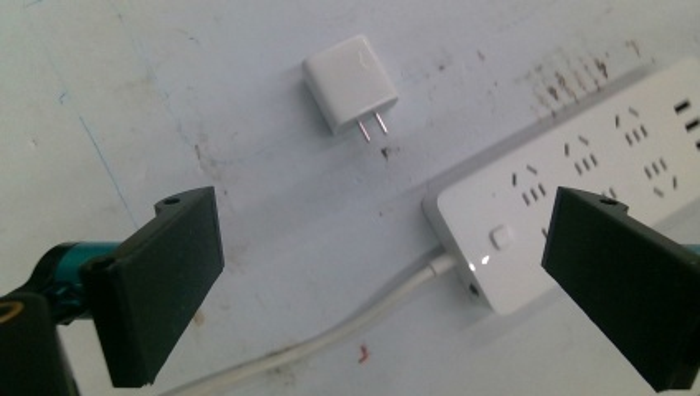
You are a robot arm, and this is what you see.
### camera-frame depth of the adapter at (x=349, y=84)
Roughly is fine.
About 22 cm.

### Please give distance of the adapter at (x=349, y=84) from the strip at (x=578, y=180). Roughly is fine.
My estimate is 16 cm.

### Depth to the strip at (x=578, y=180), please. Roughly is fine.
That's 23 cm.

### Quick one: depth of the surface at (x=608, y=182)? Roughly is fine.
Roughly 23 cm.

